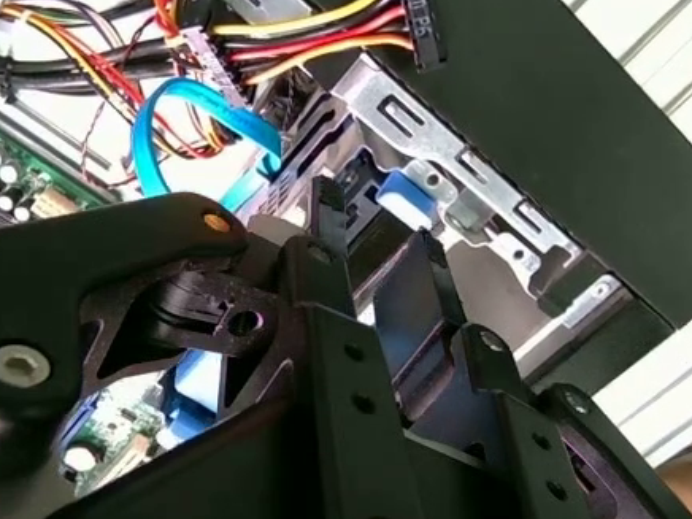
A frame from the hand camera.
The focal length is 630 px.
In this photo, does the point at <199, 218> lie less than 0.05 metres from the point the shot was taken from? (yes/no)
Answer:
no
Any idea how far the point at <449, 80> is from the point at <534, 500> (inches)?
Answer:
3.8 inches
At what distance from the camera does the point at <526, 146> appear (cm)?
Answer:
15.4 centimetres
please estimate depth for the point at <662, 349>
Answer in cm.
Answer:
40.4 centimetres
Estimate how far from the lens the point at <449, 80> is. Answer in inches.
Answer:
5.7 inches
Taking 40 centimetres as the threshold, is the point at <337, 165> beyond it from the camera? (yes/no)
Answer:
no
